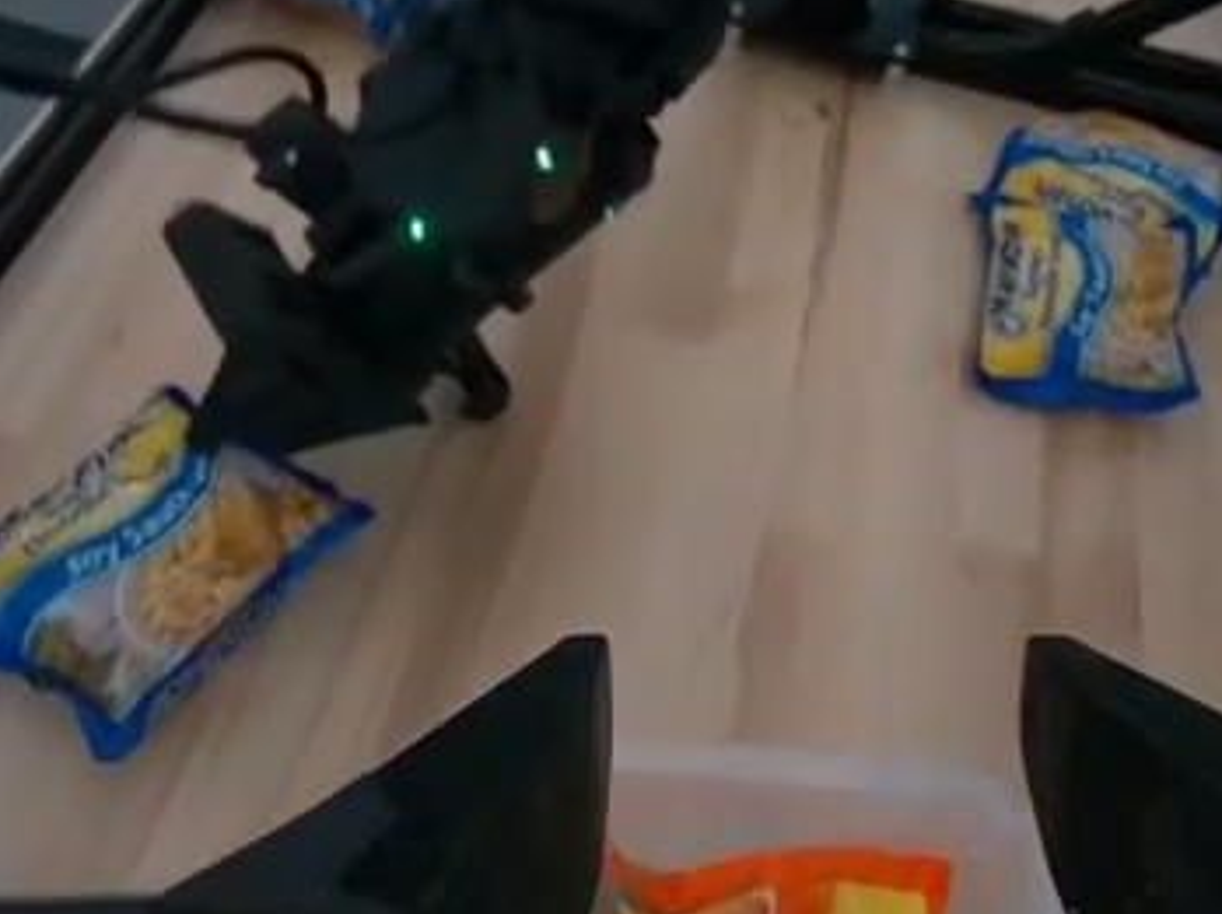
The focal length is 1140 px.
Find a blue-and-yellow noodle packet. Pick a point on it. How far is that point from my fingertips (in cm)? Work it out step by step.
Where the fingertips would meet: pixel (837, 699), depth: about 11.0 cm
Blue-and-yellow noodle packet: pixel (120, 579), depth: about 43.0 cm
Ahead = object depth - fingertip depth = 43.0 - 11.0 = 32.0 cm
Right of the fingertips: about -24.3 cm
Down from the fingertips: about 1.1 cm
Total distance = sqrt(ahead^2 + right^2 + down^2) = sqrt(32.0^2 + (-24.3)^2 + 1.1^2) = 40.2 cm
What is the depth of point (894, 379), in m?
0.602
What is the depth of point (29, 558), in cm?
42.6
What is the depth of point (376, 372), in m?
0.450
